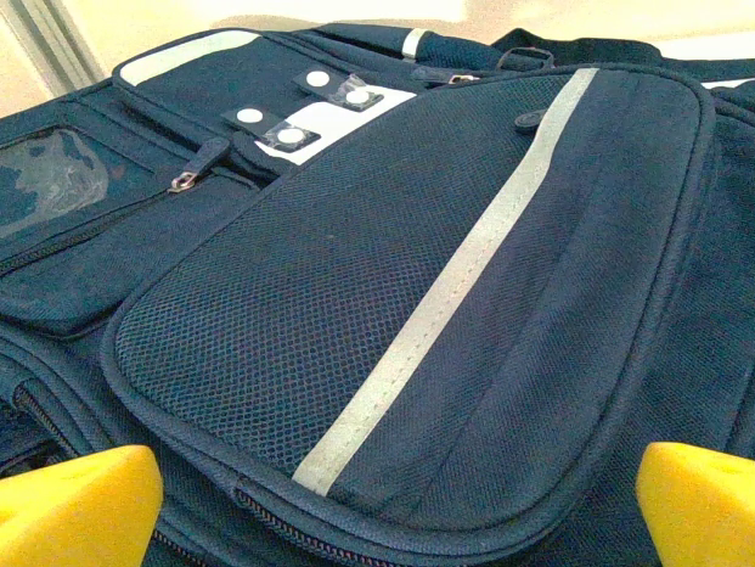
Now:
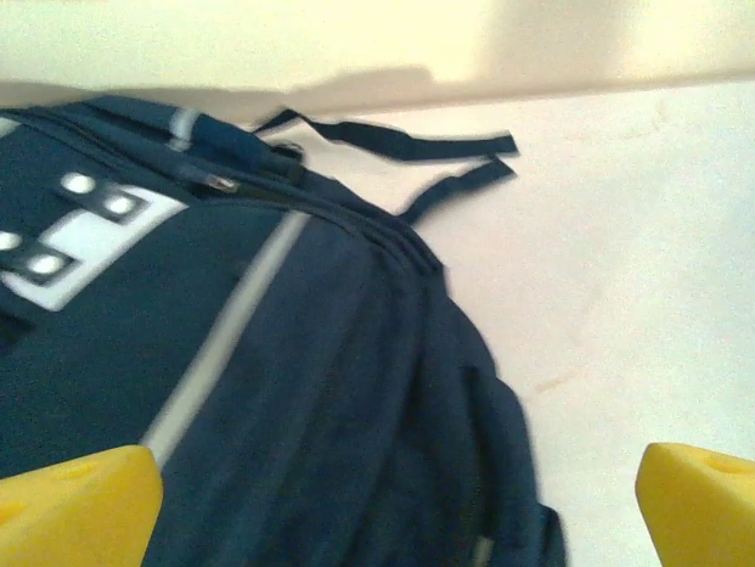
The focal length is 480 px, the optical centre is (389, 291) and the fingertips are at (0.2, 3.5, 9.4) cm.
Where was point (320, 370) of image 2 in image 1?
[677, 185]
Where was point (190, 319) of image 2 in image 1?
[468, 166]
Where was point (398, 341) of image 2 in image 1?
out of view
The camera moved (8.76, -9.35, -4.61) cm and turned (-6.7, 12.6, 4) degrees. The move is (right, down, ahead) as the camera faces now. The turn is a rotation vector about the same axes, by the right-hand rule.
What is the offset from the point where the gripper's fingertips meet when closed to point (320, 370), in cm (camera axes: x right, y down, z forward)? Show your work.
Same point in image 1: (677, 185)
Lens distortion: small
Without the rotation = (677, 185) rotated by (6.7, -12.6, -4) degrees = (546, 122)
Shift in y = 122 - 370 = -248 px
Pixels from centre = 122 - 291 = -169 px
Depth = (focal length · move down - pixels from centre · move ahead) / shift = (480 · (-9.35) - (-169) · (-4.61)) / (-248) = (-4488 - 779.09) / (-248) = -5267.09 / (-248) = 21.2 cm
Right of the camera = (x - centre x) · depth / focal length = (320 - 389) · 21.2 / 480 = -3.0 cm
Down from the camera = (y - centre y) · depth / focal length = (370 - 291) · 21.2 / 480 = 3.5 cm
From the fingertips = (right, down, depth) - fingertips = (-3.0, 3.5, 21.2) - (0.2, 3.5, 9.4) = (-3.2, 0.0, 11.8) cm
Between the fingers? no
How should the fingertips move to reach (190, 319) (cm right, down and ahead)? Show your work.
Same point in image 1: (468, 166)
Lens distortion: small
Without the rotation = (468, 166) rotated by (6.7, -12.6, -4) degrees = (352, 104)
Shift in y = 104 - 319 = -215 px
Pixels from centre = 104 - 291 = -187 px
Depth = (focal length · move down - pixels from centre · move ahead) / shift = (480 · (-9.35) - (-187) · (-4.61)) / (-215) = (-4488 - 862.07) / (-215) = -5350.07 / (-215) = 24.9 cm
Right of the camera = (x - centre x) · depth / focal length = (190 - 389) · 24.9 / 480 = -10.3 cm
Down from the camera = (y - centre y) · depth / focal length = (319 - 291) · 24.9 / 480 = 1.5 cm
From the fingertips = (right, down, depth) - fingertips = (-10.3, 1.5, 24.9) - (0.2, 3.5, 9.4) = (-10.5, -2.0, 15.5) cm
Between the fingers? no
